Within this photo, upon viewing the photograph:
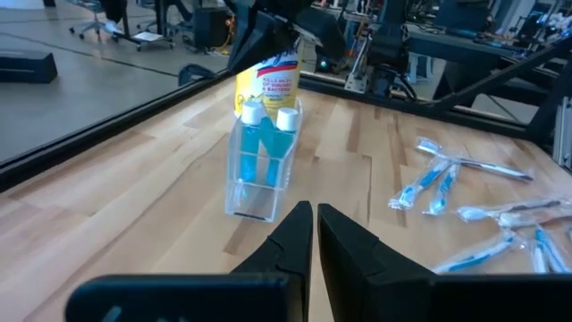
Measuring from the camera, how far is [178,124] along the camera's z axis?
1.514ft

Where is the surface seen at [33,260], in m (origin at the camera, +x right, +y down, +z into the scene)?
(-0.202, 0.077, 0.227)

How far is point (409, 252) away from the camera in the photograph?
0.304m

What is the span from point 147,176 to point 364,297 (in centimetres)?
33.3

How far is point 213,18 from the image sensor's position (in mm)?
3537

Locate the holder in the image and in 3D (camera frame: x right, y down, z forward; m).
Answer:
[261, 161], at (-0.032, -0.003, 0.339)

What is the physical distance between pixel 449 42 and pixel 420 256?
0.917 metres

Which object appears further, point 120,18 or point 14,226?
point 120,18

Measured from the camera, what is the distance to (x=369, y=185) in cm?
40.7

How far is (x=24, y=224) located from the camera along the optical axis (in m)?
0.255

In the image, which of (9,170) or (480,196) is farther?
(480,196)

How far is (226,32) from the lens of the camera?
3.822 meters

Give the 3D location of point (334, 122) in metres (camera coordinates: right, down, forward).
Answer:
(0.092, -0.082, 0.579)

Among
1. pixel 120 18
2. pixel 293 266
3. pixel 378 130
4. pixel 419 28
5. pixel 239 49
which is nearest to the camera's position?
pixel 293 266

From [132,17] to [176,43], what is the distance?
0.618 m

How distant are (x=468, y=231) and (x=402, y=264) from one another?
0.350 m

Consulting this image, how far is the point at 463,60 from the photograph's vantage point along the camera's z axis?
0.963 m

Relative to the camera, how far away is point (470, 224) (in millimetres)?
358
